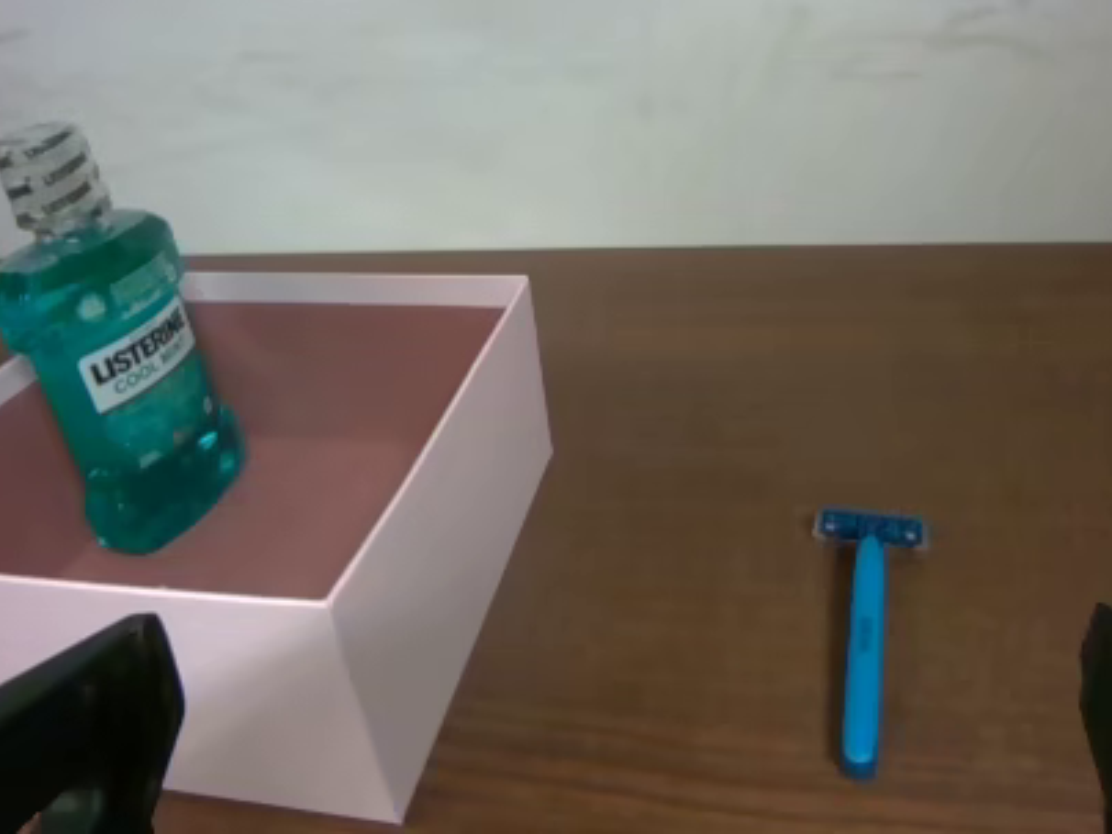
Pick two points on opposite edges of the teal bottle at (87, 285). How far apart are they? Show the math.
True size ≈ 17.7 cm
Edges: (16, 133), (197, 522)
Size in pixels = sqrt((197 - 16)^2 + (522 - 133)^2) = 429 px
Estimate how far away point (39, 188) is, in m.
0.32
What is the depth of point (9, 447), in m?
0.35
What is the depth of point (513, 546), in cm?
37.1
